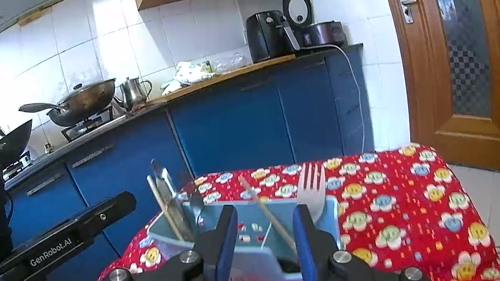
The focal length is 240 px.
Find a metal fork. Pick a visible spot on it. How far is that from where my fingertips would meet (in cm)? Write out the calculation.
Where the fingertips would meet: pixel (265, 217), depth ≈ 12.9 cm
Metal fork: pixel (312, 190), depth ≈ 21.5 cm
Forward = object depth - fingertip depth = 21.5 - 12.9 = 8.6 cm
Right of the fingertips ≈ 4.3 cm
Down from the fingertips ≈ 0.0 cm
Straight-line distance = sqrt(forward^2 + right^2 + down^2) = sqrt(8.6^2 + 4.3^2 + 0.0^2) = 9.6 cm
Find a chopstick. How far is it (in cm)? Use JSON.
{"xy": [274, 220], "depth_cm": 23.0}
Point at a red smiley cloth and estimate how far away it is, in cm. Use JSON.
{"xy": [405, 211], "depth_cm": 28.7}
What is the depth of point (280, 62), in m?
0.970
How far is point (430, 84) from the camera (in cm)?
110.5
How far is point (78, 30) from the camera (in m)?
0.842
